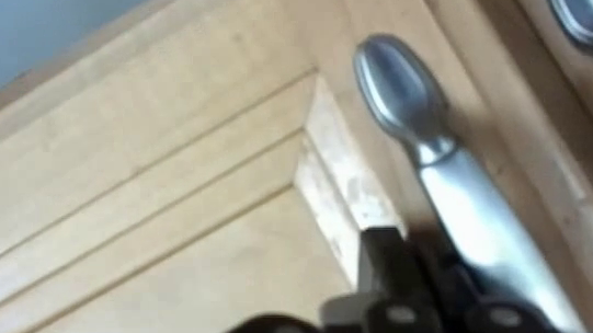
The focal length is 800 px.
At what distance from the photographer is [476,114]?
17.1 cm

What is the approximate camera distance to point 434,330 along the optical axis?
0.12 m

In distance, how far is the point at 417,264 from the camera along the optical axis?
15.2 cm

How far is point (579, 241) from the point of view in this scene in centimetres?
16.3
